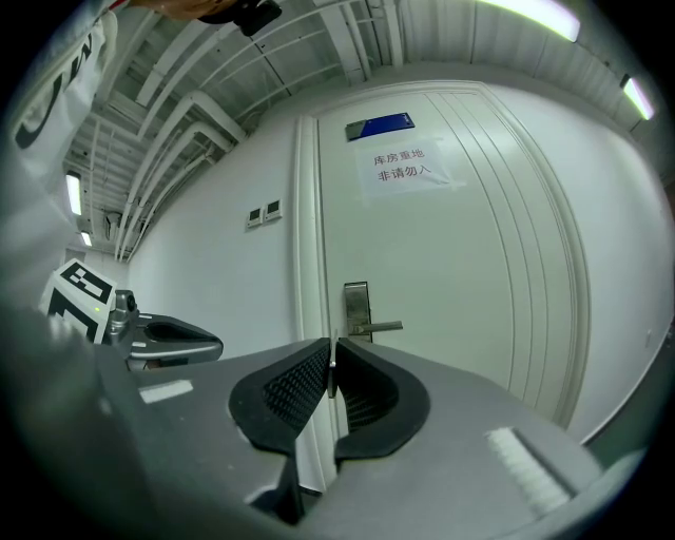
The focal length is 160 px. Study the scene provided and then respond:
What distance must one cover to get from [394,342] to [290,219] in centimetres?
54.9

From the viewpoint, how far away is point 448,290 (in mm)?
382

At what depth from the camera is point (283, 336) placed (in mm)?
519

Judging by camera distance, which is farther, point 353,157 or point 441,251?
point 353,157

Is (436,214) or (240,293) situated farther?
(240,293)

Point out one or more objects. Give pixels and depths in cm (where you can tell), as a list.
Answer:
- blue sign [379,127]: 52.3 cm
- key [331,369]

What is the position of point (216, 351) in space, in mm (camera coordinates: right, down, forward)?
(-137, 97, 142)

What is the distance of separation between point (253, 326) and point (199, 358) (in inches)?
20.00

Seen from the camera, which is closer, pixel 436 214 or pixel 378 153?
pixel 436 214

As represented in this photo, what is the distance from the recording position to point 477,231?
373 millimetres

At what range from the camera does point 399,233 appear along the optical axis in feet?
1.472

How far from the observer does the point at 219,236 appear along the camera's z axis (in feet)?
2.446

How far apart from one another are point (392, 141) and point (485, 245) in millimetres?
487

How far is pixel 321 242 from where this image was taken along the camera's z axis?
529mm

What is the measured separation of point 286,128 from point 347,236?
0.808 metres

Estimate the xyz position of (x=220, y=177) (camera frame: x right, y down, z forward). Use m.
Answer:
(-0.810, -0.618, 0.877)

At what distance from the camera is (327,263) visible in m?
0.506

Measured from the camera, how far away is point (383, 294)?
1.439 ft
